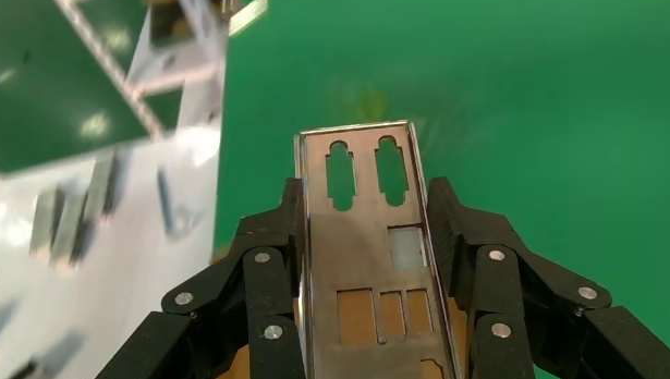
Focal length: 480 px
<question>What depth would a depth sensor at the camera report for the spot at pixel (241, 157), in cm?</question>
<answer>46.1cm.</answer>
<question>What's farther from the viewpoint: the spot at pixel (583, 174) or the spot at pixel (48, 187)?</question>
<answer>The spot at pixel (48, 187).</answer>
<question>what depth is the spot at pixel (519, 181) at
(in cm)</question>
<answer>38.6cm.</answer>
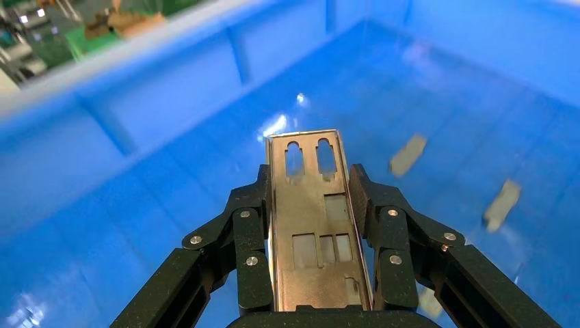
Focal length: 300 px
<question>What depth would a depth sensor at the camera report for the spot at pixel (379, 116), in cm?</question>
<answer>35.2cm.</answer>
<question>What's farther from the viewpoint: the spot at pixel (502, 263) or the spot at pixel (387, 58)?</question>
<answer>The spot at pixel (387, 58).</answer>
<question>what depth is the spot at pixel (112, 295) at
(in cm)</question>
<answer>24.4cm.</answer>
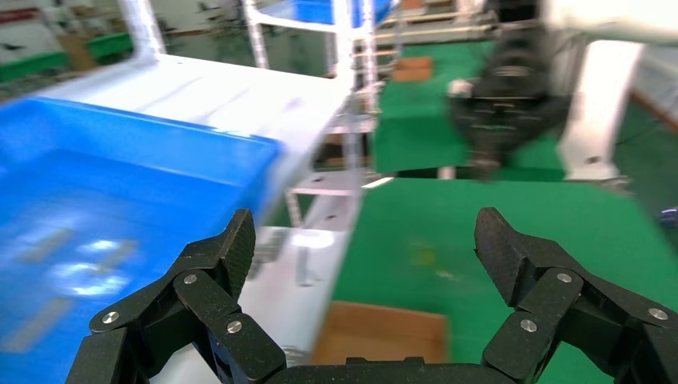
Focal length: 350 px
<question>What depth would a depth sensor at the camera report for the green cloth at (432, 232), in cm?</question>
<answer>70.3cm.</answer>
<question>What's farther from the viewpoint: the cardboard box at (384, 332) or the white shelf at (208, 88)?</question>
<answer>The white shelf.</answer>
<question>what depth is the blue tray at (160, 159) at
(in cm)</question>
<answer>45.7cm.</answer>
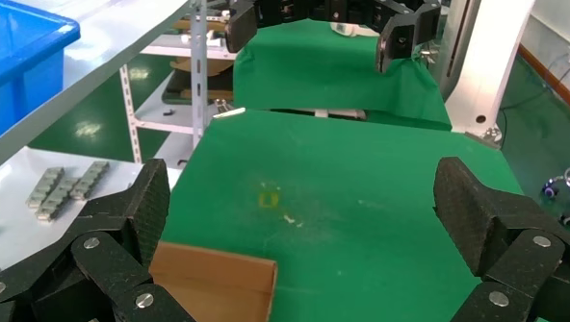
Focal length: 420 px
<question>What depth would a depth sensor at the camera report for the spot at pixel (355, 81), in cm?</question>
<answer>137.0cm.</answer>
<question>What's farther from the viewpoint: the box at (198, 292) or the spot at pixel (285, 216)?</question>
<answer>The spot at pixel (285, 216).</answer>
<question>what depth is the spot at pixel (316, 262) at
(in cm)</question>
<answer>58.7cm.</answer>
